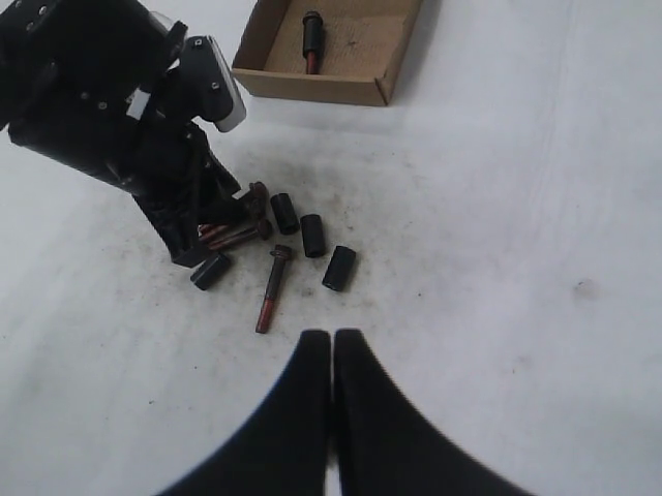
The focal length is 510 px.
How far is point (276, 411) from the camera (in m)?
0.081
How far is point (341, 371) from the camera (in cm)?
9.6
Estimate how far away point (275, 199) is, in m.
0.445
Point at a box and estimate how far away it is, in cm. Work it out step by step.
Position in the image: (368, 31)
Opposite edges: (237, 53), (403, 53)
Apparent size = 403 - 237 = 166 px
Real size ≈ 16.4 cm
Distance = focal length * real size / apparent size = 510 * 16.4 / 166 = 50.4 cm
